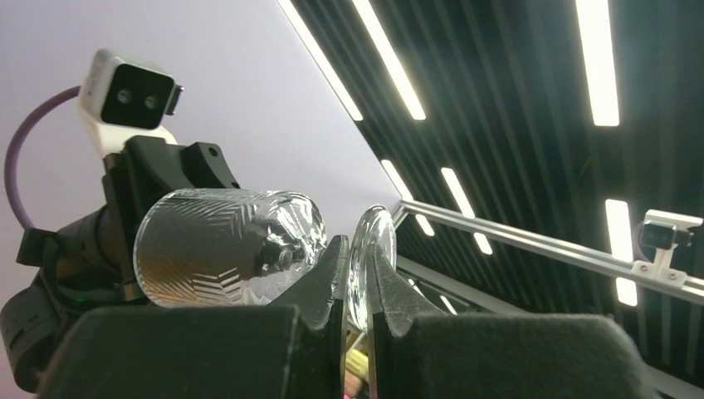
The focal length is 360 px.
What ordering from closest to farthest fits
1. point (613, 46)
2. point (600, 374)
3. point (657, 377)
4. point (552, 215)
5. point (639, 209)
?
point (600, 374) < point (613, 46) < point (639, 209) < point (552, 215) < point (657, 377)

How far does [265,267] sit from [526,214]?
10.450 feet

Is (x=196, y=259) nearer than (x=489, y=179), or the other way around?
(x=196, y=259)

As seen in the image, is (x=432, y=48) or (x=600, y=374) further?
(x=432, y=48)

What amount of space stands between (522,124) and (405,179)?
5.197 ft

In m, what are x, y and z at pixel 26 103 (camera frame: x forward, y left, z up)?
(0.533, 0.499, 0.150)

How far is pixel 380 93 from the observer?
124.08 inches

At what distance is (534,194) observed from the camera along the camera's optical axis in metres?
2.764

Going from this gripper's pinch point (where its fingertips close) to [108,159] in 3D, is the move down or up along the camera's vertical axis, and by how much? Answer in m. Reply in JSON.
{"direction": "up", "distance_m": 0.045}

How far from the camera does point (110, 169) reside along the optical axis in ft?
0.686

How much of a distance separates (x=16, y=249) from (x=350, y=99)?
10.321 ft

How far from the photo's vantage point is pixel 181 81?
2.136ft

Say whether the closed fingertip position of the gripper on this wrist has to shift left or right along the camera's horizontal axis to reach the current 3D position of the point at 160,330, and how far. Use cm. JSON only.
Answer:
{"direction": "left", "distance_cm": 1.7}

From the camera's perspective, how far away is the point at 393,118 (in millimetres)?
3258

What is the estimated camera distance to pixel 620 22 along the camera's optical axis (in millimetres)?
1602

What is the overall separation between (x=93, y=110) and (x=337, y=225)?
750 mm

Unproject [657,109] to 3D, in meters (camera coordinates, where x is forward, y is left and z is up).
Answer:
(1.756, -1.487, 0.466)

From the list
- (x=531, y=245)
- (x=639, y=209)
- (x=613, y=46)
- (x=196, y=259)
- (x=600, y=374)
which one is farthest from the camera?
(x=639, y=209)

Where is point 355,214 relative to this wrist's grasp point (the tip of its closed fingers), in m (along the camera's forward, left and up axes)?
(0.836, 0.007, -0.011)

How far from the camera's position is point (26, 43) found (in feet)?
1.706

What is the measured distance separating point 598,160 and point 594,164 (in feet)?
0.133

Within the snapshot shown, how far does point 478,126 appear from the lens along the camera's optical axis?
8.719 ft

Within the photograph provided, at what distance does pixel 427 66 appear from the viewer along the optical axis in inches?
101.76

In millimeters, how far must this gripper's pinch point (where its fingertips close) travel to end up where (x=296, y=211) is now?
35

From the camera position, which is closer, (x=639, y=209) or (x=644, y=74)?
(x=644, y=74)

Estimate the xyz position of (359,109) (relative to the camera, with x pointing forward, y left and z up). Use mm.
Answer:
(3501, -13, 916)

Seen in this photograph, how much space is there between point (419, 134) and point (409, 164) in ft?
1.562
